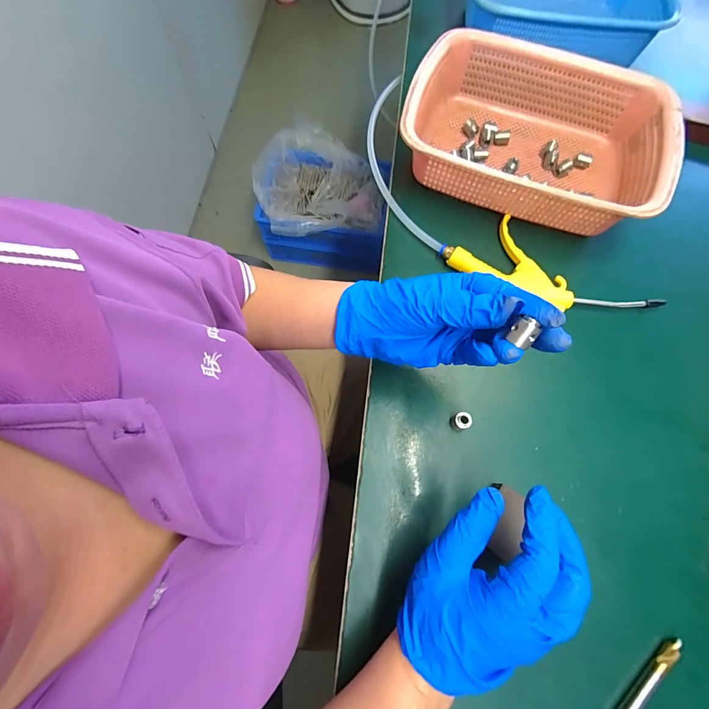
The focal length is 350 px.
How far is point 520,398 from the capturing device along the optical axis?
0.358 meters

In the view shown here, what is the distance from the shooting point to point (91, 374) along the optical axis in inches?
6.64

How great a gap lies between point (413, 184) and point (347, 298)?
0.808ft

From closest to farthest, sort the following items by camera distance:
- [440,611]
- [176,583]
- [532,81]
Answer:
1. [176,583]
2. [440,611]
3. [532,81]

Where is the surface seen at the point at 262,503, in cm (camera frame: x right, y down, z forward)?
(-6.5, 10.5, 24.9)

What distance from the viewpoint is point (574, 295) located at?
385 millimetres

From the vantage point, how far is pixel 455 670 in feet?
0.699

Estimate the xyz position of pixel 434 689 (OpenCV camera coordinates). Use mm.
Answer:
(50, 208, 219)

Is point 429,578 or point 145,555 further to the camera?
point 429,578

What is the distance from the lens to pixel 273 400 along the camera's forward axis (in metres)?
0.272

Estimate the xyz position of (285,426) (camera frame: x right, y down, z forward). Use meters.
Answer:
(-0.055, 0.057, 0.280)

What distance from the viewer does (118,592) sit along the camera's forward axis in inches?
7.23

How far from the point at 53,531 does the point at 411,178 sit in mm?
460

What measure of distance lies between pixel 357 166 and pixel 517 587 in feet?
3.970

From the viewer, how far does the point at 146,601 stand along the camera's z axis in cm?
17.0

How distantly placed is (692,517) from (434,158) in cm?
42.9

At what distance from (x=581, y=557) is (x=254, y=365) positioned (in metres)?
0.245

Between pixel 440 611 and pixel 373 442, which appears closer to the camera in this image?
pixel 440 611

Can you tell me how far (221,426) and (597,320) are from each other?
39.3 cm

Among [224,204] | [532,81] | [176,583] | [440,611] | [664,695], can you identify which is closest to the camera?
[176,583]

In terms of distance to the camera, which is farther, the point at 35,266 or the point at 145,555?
the point at 145,555

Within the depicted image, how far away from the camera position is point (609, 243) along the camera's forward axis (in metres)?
0.422

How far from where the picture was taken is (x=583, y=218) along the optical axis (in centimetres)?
38.5
